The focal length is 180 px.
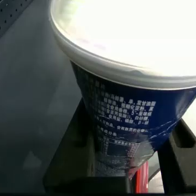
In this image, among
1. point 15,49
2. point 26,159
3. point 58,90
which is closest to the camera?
point 26,159

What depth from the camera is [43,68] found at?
1.074 ft

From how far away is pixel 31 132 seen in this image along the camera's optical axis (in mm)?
253

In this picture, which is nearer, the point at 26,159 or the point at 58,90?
the point at 26,159

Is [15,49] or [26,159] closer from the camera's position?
[26,159]

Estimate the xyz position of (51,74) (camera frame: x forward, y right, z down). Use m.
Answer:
(0.319, -0.081, -0.040)

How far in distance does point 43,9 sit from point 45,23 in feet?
0.220

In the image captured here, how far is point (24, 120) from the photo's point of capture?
10.40 inches

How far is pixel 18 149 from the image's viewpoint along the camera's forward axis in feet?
0.779

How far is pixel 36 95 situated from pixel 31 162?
0.105 meters

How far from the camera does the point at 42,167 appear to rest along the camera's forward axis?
0.736ft

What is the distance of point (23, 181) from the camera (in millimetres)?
215

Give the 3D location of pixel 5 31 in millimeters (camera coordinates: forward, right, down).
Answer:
(402, -199, -143)

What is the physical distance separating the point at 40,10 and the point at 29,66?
210 mm

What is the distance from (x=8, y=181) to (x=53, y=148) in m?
0.060

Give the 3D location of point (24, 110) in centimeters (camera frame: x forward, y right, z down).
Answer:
(27.4, -10.9, 1.9)

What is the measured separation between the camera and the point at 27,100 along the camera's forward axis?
0.935 feet

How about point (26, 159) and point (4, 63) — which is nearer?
point (26, 159)

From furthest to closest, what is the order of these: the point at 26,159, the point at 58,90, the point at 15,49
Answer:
the point at 15,49, the point at 58,90, the point at 26,159

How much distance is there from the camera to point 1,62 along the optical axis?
0.340 metres

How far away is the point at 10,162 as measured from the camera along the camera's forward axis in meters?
0.228

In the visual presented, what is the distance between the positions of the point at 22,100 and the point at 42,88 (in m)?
0.037

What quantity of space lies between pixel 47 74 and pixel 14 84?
0.179 feet
